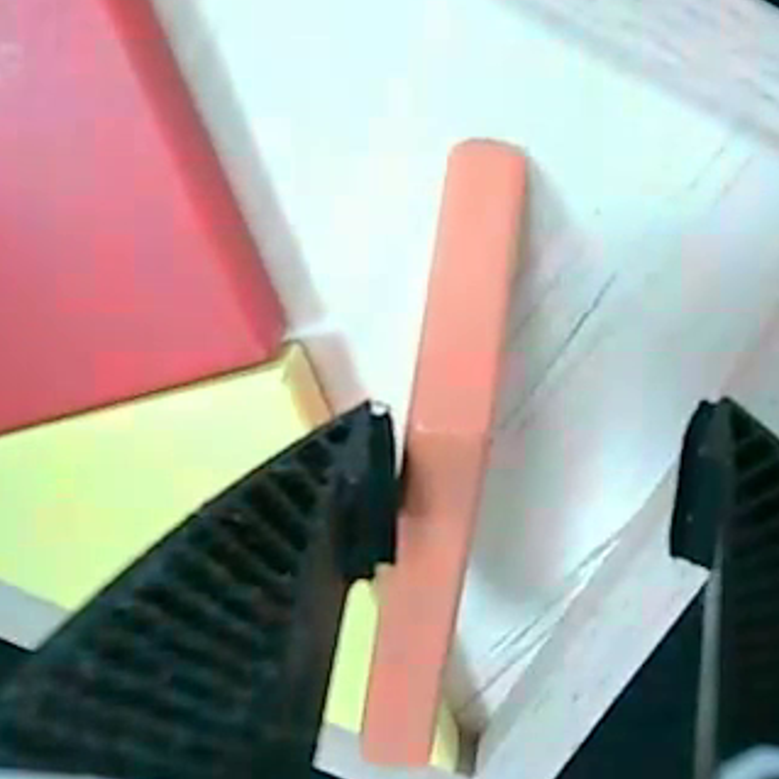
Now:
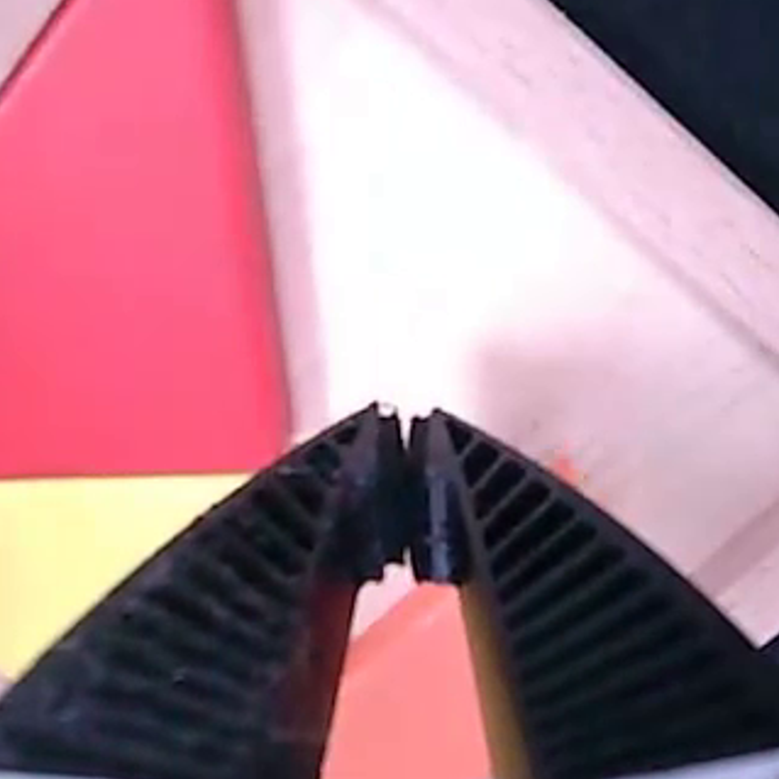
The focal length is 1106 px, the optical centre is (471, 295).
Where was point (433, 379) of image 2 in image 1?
[411, 232]
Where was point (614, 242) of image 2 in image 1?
[554, 46]
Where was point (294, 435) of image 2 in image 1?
[296, 323]
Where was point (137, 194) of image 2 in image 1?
[66, 105]
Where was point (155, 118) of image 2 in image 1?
[59, 23]
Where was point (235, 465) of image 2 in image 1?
[240, 359]
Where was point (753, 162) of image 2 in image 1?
out of view
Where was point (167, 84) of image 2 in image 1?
out of view
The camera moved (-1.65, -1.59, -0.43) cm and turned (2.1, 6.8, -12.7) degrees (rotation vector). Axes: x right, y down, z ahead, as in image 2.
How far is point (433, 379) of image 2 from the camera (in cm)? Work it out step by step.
In image 1: (411, 232)
Lens distortion: small
With the camera's turn undone = (411, 232) rotated by (-2.1, -6.8, 12.7) degrees = (290, 245)
Parallax in x = 290 − 433 = -143 px
Pixels from centre = 290 − 471 = -181 px
Depth = (focal length × move right − pixels from centre × move ahead) ÷ parallax = (1106 × (-1.65) − (-181) × (-0.43)) ÷ (-143) = (-1824.9 − 77.83) ÷ (-143) = -1902.73 ÷ (-143) = 13.3 cm
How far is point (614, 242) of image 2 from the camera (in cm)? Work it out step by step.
In image 1: (554, 46)
Lens distortion: small
With the camera's turn undone = (554, 46) rotated by (-2.1, -6.8, 12.7) degrees = (471, 99)
Parallax in x = 471 − 614 = -143 px
Pixels from centre = 471 − 471 = 0 px
Depth = (focal length × move right − pixels from centre × move ahead) ÷ parallax = (1106 × (-1.65) − 0 × (-0.43)) ÷ (-143) = (-1824.9 − 0) ÷ (-143) = -1824.9 ÷ (-143) = 12.8 cm
